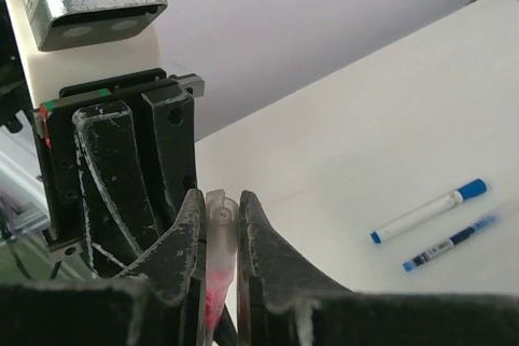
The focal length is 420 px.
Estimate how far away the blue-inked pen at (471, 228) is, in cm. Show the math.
Physical span ~ 14.7 cm
Endpoints: (404, 267), (518, 203)
Span in the image = sqrt((518 - 404)**2 + (267 - 203)**2) = 131 px
Depth = focal length * physical span / span in the image = 420 * 14.7 / 131 = 47.1 cm
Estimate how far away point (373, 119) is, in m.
0.643
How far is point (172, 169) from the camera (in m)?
0.187
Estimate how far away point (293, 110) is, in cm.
72.9
